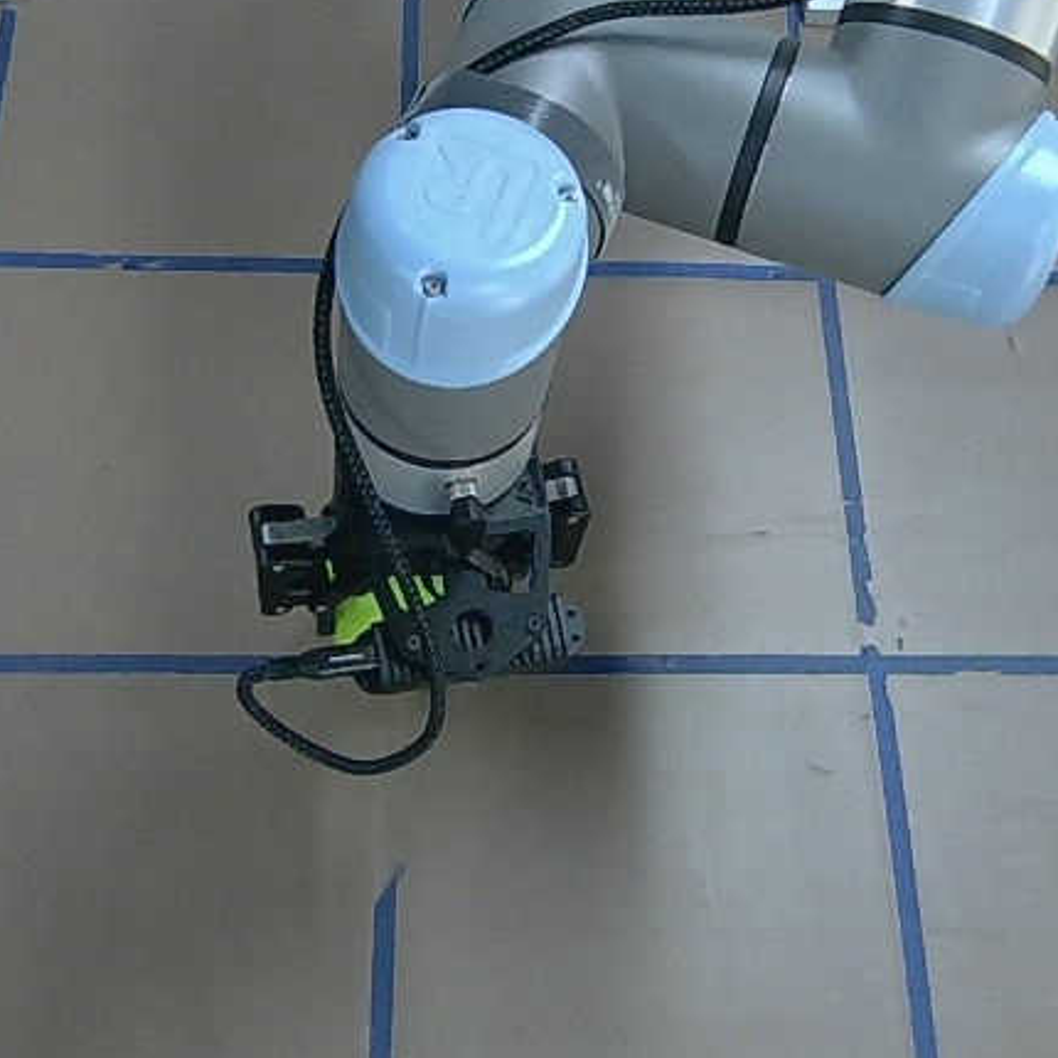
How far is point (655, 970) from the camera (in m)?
0.787
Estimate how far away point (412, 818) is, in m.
0.814
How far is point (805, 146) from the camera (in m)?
0.569
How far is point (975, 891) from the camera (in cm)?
81.0
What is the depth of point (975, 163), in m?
0.563
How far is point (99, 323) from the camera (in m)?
0.944
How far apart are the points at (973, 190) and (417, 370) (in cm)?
19.1
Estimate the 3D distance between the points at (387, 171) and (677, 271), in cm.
48.4
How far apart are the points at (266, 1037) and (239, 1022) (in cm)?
1.4
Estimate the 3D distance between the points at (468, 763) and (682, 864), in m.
0.112
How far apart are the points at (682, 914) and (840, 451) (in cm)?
26.6
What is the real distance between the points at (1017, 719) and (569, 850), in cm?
23.5
